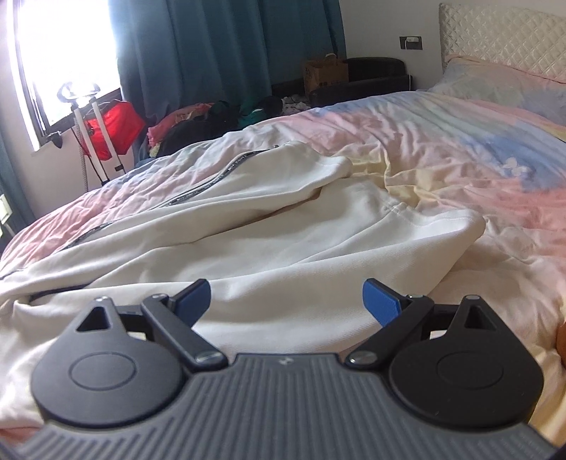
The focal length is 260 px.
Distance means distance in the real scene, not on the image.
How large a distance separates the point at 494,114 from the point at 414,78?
3.157 feet

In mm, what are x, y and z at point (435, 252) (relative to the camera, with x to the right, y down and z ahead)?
(143, 32, 225)

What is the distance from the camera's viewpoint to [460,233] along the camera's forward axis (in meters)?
0.23

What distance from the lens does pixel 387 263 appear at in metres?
0.23

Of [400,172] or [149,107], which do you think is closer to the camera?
[400,172]

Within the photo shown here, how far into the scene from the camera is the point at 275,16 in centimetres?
143.0

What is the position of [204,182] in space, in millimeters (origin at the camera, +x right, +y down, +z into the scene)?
(-172, -76, 526)

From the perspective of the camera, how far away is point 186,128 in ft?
3.58

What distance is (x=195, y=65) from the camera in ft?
4.58

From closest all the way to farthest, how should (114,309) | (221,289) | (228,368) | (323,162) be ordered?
(228,368)
(114,309)
(221,289)
(323,162)

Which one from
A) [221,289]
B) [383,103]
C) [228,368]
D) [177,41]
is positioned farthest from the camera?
[177,41]

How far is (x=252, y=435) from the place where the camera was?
0.113 ft

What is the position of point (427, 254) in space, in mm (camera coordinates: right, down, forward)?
(134, 34, 225)

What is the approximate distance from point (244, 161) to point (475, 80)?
3.161ft

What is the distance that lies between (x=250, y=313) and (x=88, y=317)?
0.589 ft

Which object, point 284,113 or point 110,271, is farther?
point 284,113

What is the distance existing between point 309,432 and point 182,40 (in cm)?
182.1

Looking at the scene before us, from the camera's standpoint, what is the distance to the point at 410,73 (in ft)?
4.41

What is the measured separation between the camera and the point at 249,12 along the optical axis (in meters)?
1.34

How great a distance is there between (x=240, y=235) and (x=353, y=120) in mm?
468

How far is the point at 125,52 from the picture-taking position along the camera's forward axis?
44.67 inches

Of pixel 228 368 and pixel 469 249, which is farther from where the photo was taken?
pixel 469 249

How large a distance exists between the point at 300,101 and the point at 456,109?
1088 mm
